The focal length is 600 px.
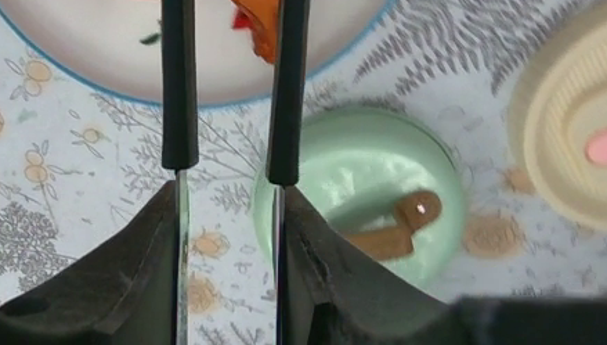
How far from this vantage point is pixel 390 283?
3.40 inches

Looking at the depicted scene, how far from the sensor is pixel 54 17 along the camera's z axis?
0.263 m

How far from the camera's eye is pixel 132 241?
9.8 centimetres

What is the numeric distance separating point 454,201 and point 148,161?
15.7cm

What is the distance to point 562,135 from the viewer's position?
295 millimetres

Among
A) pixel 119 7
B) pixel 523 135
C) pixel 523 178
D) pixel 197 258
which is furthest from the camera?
pixel 197 258

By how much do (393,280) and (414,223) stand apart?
0.216 meters

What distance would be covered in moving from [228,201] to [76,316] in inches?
10.36

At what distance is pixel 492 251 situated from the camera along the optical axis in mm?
346

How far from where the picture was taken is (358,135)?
0.290 m

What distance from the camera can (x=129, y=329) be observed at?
2.59 inches

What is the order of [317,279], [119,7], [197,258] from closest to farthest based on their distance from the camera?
[317,279]
[119,7]
[197,258]

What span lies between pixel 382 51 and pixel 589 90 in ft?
0.309

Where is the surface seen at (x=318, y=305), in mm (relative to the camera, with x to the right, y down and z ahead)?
(2, 16, 75)

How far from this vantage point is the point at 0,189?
32.2 centimetres

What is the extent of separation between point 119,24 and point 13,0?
4.9 centimetres

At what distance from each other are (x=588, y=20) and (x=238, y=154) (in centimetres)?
17.5

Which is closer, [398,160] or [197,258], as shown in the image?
[398,160]

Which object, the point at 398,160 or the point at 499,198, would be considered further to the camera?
the point at 499,198

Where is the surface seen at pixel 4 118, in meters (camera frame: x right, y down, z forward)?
(-0.159, -0.028, 0.301)

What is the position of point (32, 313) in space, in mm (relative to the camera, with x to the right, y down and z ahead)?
(-30, 16, 65)

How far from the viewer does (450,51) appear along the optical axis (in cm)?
29.0

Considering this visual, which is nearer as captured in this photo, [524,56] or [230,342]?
[524,56]
